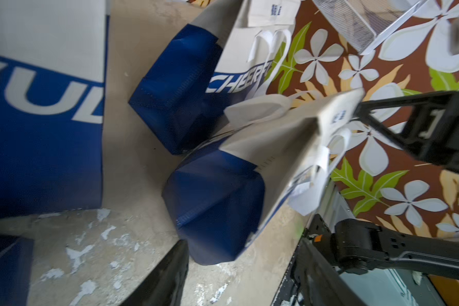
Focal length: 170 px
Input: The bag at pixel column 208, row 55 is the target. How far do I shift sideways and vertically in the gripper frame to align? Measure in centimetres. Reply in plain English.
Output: The sideways and vertical offset from the gripper's axis to the bag at pixel column 208, row 55 is 5 cm to the left and 9 cm up.
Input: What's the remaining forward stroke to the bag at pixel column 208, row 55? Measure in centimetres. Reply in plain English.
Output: Along the gripper's pointing direction, the bag at pixel column 208, row 55 lies ahead of the fingertips by 19 cm.
